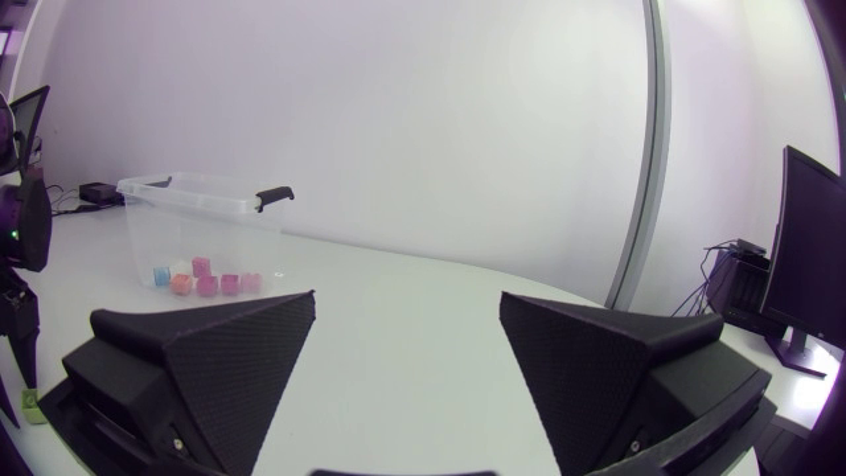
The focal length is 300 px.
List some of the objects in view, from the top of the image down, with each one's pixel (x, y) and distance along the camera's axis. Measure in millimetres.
- clear plastic bin: [193, 225], 329 mm
- pink cube: [201, 266], 350 mm
- blue cube: [161, 275], 352 mm
- pink cube: [230, 283], 376 mm
- pink cube: [250, 283], 398 mm
- pink cube: [208, 284], 372 mm
- pink cube: [181, 284], 354 mm

